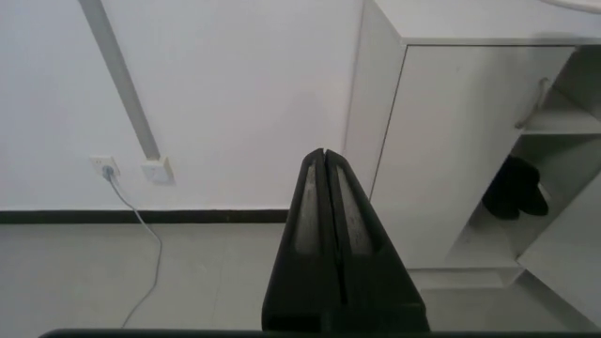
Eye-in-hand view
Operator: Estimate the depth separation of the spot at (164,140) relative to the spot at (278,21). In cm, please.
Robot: 18.5
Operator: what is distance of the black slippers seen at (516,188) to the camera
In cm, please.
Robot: 68.2
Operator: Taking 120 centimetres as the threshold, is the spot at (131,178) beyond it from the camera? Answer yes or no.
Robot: no
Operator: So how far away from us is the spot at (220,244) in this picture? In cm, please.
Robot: 94.2
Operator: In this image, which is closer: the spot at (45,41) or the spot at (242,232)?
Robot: spot at (45,41)
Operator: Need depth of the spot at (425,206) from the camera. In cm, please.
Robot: 58.4
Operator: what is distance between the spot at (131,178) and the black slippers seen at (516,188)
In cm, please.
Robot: 96.9
